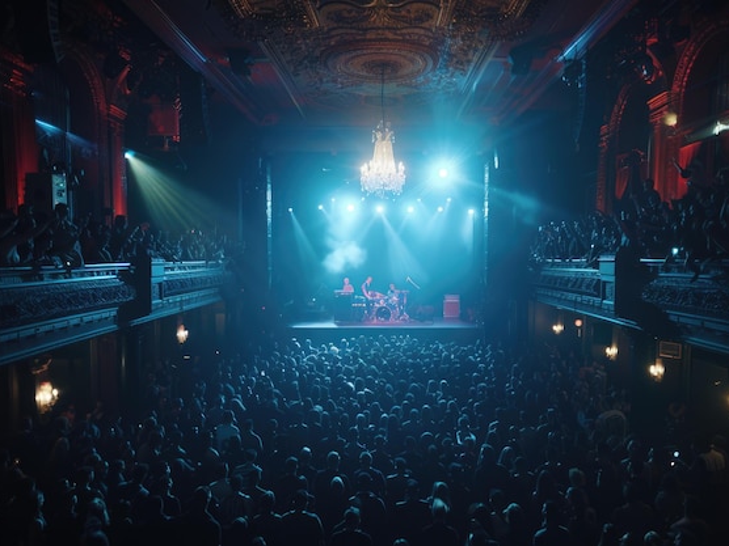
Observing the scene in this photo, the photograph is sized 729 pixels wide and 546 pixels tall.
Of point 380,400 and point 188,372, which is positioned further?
point 188,372

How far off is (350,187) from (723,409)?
17517 millimetres

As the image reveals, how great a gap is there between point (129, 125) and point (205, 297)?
6.41m

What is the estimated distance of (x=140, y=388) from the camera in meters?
9.66

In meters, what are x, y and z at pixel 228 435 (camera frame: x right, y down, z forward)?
(-2.03, 2.43, 7.42)

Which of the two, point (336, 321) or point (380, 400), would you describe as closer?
point (380, 400)

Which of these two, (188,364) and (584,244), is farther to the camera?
(188,364)

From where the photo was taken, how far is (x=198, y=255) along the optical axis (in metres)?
13.9

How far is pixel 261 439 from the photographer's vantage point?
24.8 feet

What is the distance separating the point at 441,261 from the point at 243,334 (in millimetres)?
12795

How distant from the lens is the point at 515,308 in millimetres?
16052

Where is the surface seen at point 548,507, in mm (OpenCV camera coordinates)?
(1716, 2185, 4505)

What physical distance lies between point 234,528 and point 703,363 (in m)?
11.7

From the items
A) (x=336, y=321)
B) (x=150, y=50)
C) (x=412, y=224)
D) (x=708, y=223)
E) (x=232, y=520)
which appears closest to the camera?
(x=232, y=520)

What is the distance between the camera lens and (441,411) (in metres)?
8.09

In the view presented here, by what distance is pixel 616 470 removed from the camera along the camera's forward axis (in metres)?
6.06

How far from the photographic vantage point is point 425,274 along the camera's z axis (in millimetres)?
26742

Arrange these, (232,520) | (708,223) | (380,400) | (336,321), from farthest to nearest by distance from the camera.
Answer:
(336,321)
(380,400)
(708,223)
(232,520)

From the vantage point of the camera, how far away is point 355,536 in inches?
175

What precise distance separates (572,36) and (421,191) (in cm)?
1433

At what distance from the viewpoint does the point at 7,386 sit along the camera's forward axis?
11.1m

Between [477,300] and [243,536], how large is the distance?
1597 cm

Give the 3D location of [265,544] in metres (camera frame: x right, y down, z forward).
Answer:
(-0.93, 2.56, 4.65)
